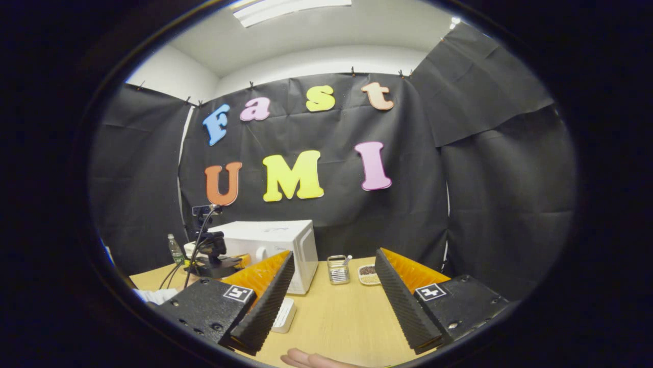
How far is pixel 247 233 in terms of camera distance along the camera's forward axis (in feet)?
1.624

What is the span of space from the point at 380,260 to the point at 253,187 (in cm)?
92.8

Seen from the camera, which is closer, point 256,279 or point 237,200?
point 256,279

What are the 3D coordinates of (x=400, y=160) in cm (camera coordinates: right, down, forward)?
(41.4, -17.4, 86.7)

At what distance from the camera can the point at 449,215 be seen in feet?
2.475

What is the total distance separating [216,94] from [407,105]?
5.661 ft

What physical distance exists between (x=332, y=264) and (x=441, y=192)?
2.466 feet

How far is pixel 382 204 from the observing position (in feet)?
2.784

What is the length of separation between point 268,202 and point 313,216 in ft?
0.925

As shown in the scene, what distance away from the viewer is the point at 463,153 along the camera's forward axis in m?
0.615

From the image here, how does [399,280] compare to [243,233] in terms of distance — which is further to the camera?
[243,233]

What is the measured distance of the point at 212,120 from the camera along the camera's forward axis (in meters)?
0.916

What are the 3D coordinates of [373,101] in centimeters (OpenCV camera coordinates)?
(29.5, -63.5, 91.2)

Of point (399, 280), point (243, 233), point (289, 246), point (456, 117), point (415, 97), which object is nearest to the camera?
point (399, 280)

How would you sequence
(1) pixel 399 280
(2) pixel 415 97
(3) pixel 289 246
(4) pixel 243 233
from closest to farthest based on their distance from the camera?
(1) pixel 399 280
(3) pixel 289 246
(4) pixel 243 233
(2) pixel 415 97

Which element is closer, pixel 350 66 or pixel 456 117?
pixel 456 117

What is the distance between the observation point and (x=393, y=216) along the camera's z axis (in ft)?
2.742

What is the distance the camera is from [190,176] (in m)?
0.821

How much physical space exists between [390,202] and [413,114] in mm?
675

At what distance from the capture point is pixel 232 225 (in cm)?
64.1

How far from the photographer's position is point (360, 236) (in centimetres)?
84.4

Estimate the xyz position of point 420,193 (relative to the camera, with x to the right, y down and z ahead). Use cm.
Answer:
(52.0, 3.8, 82.5)

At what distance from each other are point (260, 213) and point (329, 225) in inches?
15.92
